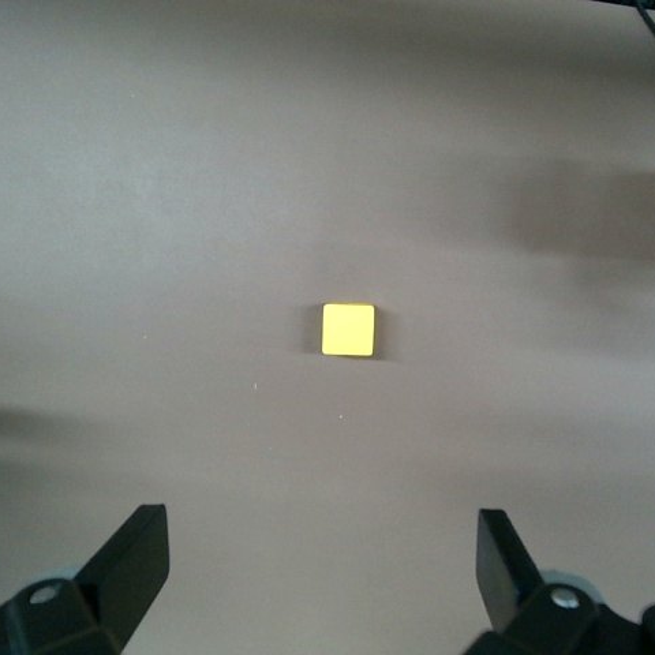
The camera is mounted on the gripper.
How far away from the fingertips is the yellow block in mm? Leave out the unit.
361
